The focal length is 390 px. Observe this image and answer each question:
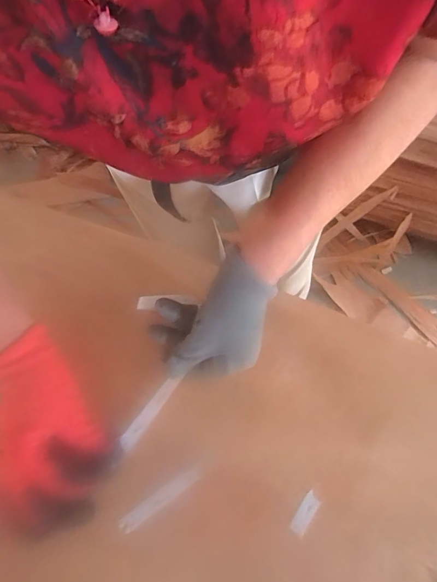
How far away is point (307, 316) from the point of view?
0.441m

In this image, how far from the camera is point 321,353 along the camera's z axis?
41.0 centimetres

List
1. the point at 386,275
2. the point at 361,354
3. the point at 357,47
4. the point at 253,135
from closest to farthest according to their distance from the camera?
1. the point at 357,47
2. the point at 253,135
3. the point at 361,354
4. the point at 386,275

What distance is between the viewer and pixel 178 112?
0.242 meters

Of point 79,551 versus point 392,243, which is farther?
point 392,243

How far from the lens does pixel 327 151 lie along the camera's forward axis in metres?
0.309

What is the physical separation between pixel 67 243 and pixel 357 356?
1.190ft

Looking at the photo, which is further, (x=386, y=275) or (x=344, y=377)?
(x=386, y=275)

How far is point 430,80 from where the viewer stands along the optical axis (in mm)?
282

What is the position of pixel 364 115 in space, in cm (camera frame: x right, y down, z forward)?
(11.0, -13.3, 29.5)

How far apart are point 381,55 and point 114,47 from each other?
5.63 inches

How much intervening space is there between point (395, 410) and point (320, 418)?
0.071 meters

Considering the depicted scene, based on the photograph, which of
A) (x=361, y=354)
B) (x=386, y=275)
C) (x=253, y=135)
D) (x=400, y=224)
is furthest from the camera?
(x=386, y=275)

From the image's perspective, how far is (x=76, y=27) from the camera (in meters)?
0.198

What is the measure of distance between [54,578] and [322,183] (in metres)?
0.403

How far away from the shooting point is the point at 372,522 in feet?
1.085

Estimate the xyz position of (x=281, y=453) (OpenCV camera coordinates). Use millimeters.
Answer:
(59, 153, 367)

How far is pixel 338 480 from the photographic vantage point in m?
0.347

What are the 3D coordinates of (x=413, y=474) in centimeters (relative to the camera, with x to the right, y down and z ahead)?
(17.2, 16.2, 34.5)

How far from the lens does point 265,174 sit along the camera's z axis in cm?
48.3

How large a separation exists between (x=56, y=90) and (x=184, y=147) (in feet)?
0.280

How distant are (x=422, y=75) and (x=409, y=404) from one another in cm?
28.5

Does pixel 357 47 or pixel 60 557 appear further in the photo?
pixel 60 557
